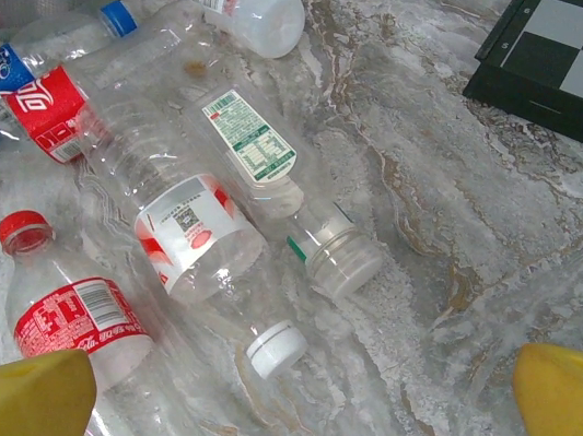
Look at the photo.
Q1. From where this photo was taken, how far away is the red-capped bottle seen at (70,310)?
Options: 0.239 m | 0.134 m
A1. 0.239 m

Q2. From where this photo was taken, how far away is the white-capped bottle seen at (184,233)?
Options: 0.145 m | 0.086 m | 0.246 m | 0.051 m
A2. 0.246 m

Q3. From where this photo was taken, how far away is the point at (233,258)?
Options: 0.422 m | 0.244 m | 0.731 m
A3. 0.244 m

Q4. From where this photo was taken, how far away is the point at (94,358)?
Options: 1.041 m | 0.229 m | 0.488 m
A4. 0.229 m

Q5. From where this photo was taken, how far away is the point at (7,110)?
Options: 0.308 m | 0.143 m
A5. 0.308 m

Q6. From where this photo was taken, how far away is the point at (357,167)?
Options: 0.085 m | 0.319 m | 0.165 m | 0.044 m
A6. 0.319 m

